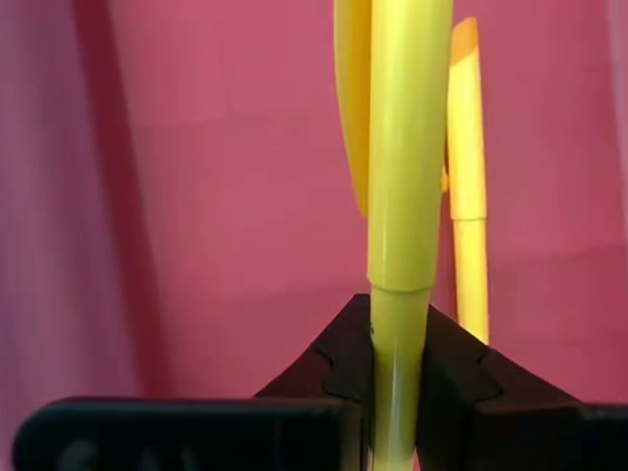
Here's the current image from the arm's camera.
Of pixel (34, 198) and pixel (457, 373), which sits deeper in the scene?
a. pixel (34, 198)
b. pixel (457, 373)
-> a
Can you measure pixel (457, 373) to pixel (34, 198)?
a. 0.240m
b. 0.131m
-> b
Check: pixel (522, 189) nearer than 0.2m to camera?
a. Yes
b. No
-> a
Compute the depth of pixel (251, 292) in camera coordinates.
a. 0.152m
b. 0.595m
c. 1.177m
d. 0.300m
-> a
